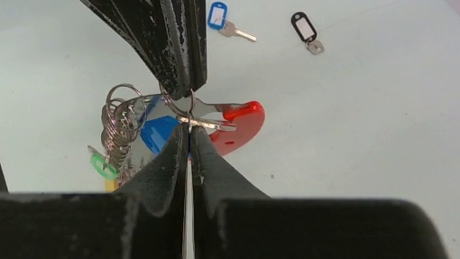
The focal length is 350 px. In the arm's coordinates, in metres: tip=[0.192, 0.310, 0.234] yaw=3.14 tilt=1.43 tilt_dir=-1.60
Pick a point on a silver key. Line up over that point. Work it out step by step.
Silver key: at (229, 32)
Going straight down, the gripper lands at: (149, 228)
Gap right in the picture ≈ 0.090 m
Gap up in the picture ≈ 0.244 m
Picture right, in the arm's axes = (cos(yaw), sin(yaw)) = (cos(3.14), sin(3.14)) = (-1.000, 0.002)
Picture up, in the arm's axes = (-sin(yaw), cos(yaw)) = (-0.002, -1.000)
Move = gap right × picture right + gap up × picture up = 0.090 × (-1.000, 0.002) + 0.244 × (-0.002, -1.000) = (-0.090, -0.244) m
New position = tip + move = (0.192, 0.310) + (-0.090, -0.244) = (0.102, 0.066) m
Length of the move = √((-0.090)² + (-0.244)²) = 0.260 m
Lined up before the move (within 0.02 m)? 0.260 ≥ 0.02, so no
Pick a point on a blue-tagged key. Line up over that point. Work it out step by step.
Blue-tagged key: at (219, 10)
Going straight down, the gripper lands at: (149, 228)
Gap right in the picture ≈ 0.077 m
Gap up in the picture ≈ 0.276 m
Picture right, in the arm's axes = (cos(yaw), sin(yaw)) = (cos(3.14), sin(3.14)) = (-1.000, 0.002)
Picture up, in the arm's axes = (-sin(yaw), cos(yaw)) = (-0.002, -1.000)
Move = gap right × picture right + gap up × picture up = 0.077 × (-1.000, 0.002) + 0.276 × (-0.002, -1.000) = (-0.078, -0.276) m
New position = tip + move = (0.192, 0.310) + (-0.078, -0.276) = (0.114, 0.034) m
Length of the move = √((-0.078)² + (-0.276)²) = 0.287 m
Lined up before the move (within 0.02 m)? 0.287 ≥ 0.02, so no
